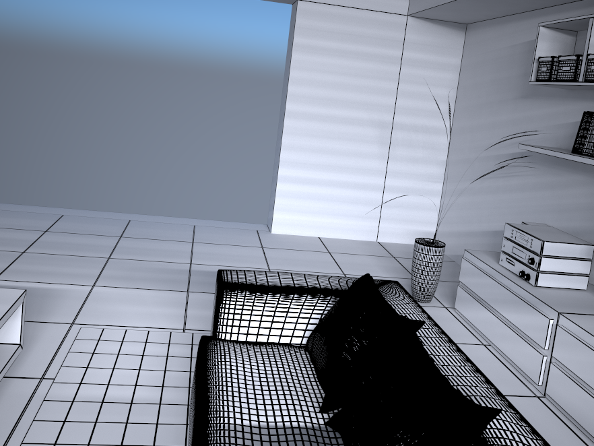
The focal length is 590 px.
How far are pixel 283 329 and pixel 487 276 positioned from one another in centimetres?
167

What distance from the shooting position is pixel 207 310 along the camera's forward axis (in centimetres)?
373

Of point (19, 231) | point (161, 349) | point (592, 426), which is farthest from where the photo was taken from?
point (19, 231)

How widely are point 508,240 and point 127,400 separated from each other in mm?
2411

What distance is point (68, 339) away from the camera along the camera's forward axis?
10.3 feet

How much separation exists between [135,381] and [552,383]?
79.8 inches

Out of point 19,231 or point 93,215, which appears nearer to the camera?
point 19,231

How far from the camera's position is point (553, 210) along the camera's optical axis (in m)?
4.08

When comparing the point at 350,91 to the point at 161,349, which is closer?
the point at 161,349

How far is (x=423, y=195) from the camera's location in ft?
19.4

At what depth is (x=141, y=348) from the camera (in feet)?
10.3

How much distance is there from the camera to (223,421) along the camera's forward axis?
2016 millimetres

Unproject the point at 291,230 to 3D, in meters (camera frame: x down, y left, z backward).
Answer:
(0.07, 0.06, -5.82)

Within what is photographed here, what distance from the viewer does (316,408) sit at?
7.18ft

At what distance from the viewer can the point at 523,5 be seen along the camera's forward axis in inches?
169

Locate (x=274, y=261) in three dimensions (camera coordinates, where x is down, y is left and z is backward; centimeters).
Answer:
(31, 18, -491)

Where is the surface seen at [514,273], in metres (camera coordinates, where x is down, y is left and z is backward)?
(0.30, -1.32, -3.65)

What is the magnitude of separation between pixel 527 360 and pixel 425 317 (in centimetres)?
113

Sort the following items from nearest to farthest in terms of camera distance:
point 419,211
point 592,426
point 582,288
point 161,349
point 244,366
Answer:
1. point 244,366
2. point 592,426
3. point 161,349
4. point 582,288
5. point 419,211

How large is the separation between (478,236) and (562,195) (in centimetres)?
121

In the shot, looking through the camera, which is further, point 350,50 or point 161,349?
point 350,50

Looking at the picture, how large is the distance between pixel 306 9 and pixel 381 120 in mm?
1272

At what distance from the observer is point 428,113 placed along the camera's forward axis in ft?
18.8
